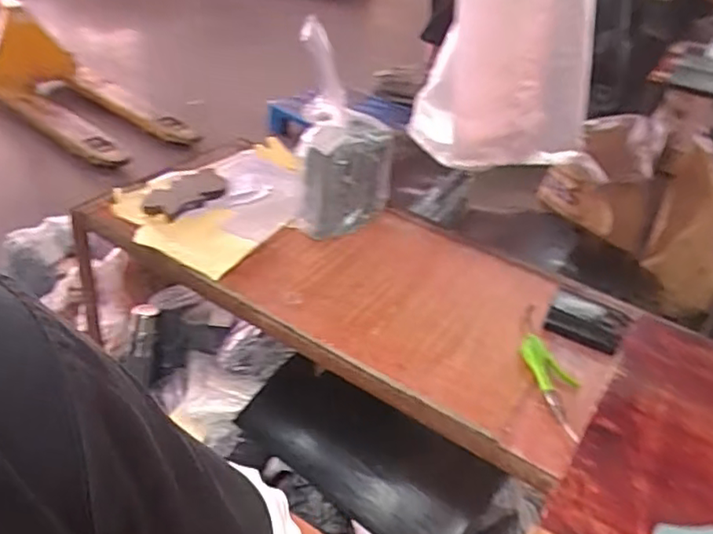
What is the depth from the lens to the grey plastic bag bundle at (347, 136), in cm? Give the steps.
Edge pixels: (321, 24), (313, 238)
True size parallel to the image plane ≈ 44.2 cm
Apparent size = √((321 − 313)² + (238 − 24)²) = 214 px
Focal length ≈ 620 px
Distance = focal length × true size ÷ apparent size = 620 × 44.2 ÷ 214 = 128.1 cm
